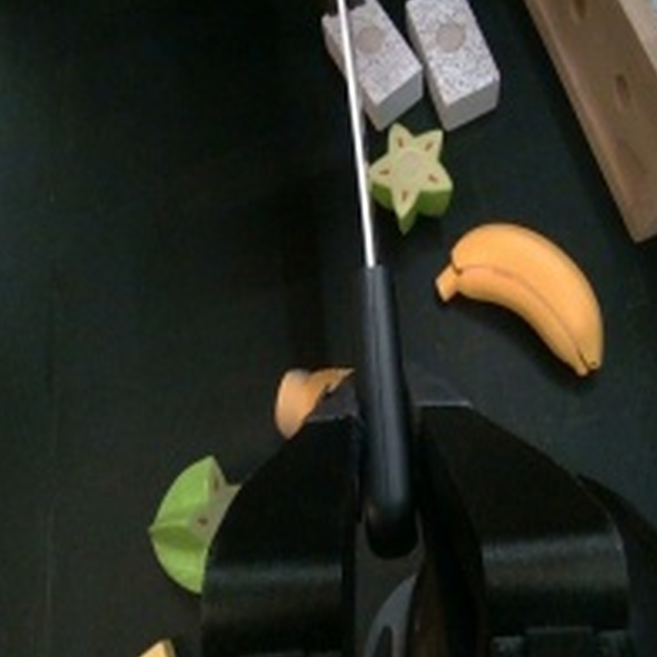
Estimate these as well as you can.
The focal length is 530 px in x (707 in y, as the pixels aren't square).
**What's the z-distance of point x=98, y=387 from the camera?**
Estimated at 313 mm.

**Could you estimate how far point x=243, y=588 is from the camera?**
About 72 mm.

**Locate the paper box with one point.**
The camera can't see the paper box from here.

